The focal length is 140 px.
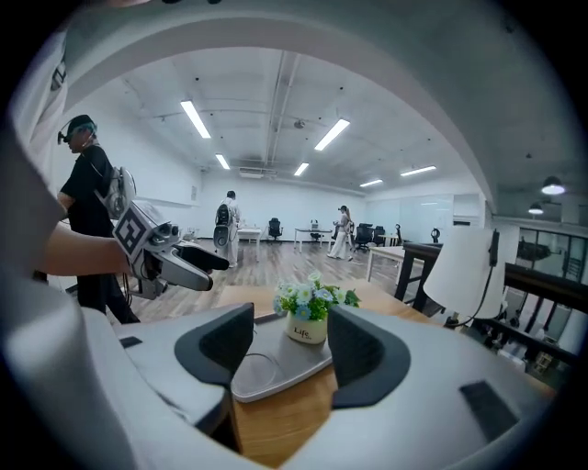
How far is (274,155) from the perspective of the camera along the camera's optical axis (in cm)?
427.9

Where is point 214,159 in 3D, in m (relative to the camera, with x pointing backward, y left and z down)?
(-4.356, 2.917, -2.778)

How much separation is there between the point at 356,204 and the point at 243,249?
16.945 ft

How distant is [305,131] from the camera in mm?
3055

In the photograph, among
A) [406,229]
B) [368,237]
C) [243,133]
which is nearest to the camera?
[243,133]

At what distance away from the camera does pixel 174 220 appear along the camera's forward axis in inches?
137.80

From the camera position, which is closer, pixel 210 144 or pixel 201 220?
pixel 210 144

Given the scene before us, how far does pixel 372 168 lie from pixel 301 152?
2.98 meters

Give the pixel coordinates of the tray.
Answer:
[274,370]

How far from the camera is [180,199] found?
3.68 metres

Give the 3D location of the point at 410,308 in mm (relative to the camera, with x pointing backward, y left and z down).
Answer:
(-473, -534, 343)

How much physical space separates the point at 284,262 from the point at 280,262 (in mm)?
129

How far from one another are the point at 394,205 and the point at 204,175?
787.7 centimetres

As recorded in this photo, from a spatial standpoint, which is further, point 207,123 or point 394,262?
point 394,262

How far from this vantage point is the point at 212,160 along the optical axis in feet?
14.40

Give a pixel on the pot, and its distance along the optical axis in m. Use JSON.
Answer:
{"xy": [310, 317], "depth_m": 0.320}

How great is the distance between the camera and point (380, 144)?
3.20 m

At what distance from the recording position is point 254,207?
538.9 centimetres

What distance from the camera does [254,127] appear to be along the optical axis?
9.216ft
